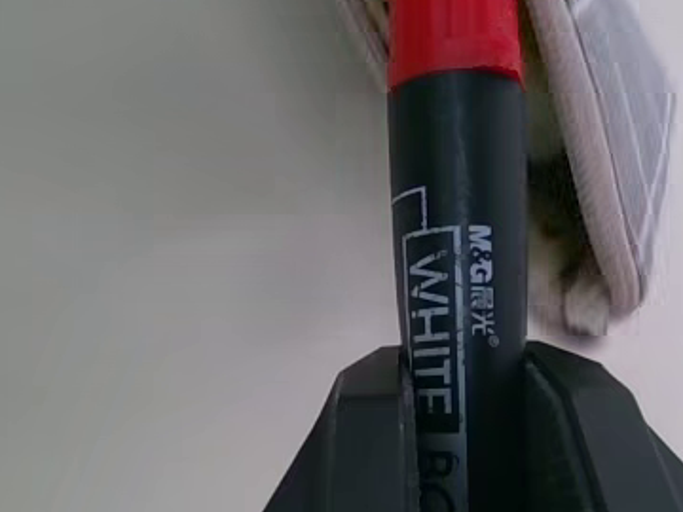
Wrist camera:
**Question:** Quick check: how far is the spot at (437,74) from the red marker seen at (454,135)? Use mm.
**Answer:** 8 millimetres

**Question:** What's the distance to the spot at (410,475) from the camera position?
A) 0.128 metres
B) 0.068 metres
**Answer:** B) 0.068 metres

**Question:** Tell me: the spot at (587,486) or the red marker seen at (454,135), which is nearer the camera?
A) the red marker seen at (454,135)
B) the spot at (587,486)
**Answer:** B) the spot at (587,486)

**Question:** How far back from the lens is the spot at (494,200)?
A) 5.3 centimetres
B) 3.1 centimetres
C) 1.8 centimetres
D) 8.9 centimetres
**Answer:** D) 8.9 centimetres

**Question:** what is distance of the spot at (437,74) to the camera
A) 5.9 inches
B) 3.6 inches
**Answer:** B) 3.6 inches

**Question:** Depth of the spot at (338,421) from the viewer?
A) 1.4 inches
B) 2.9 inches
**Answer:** B) 2.9 inches

